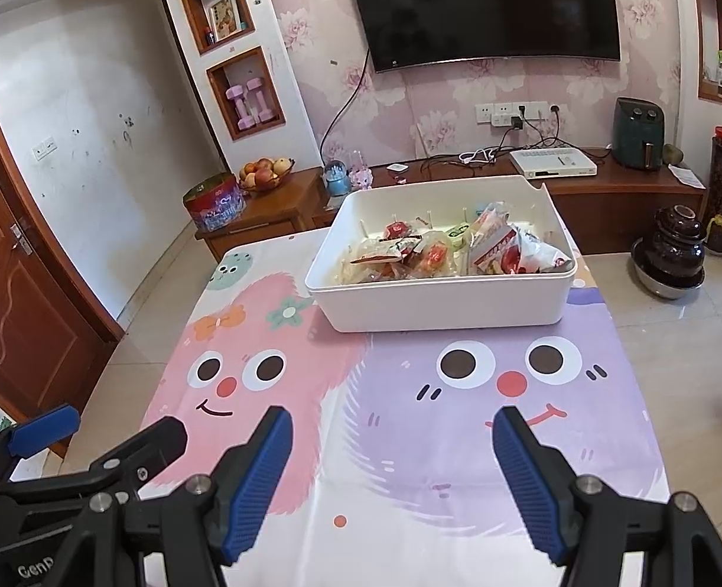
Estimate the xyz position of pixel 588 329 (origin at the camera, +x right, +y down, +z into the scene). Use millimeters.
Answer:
(269, 40, 368)

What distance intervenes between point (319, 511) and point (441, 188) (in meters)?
0.483

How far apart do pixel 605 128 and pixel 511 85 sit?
1.676 feet

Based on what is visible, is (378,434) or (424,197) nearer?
(378,434)

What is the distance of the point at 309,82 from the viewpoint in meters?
1.424

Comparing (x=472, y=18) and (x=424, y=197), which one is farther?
(x=472, y=18)

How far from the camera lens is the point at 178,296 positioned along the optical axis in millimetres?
2066

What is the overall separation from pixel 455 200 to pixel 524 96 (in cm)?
118.8

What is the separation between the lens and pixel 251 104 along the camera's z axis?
4.848 feet

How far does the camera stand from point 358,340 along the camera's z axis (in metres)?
0.461

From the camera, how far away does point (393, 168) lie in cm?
158.7

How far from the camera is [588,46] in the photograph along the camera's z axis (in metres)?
1.028

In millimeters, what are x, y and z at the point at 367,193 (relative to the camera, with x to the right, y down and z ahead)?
(10, -166, 584)

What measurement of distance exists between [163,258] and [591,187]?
267.7cm

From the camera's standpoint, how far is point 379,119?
4.975ft

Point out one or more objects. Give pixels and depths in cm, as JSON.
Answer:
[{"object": "packaged snacks", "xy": [450, 256], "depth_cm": 47.8}, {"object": "dark green air fryer", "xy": [639, 133], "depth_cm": 104.9}, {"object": "white rectangular plastic bin", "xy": [444, 303], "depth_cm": 39.3}, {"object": "dark brown ceramic jar", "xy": [677, 247], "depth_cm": 95.2}]

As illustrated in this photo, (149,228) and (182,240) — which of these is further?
(182,240)

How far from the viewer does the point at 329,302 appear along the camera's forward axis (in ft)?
1.410
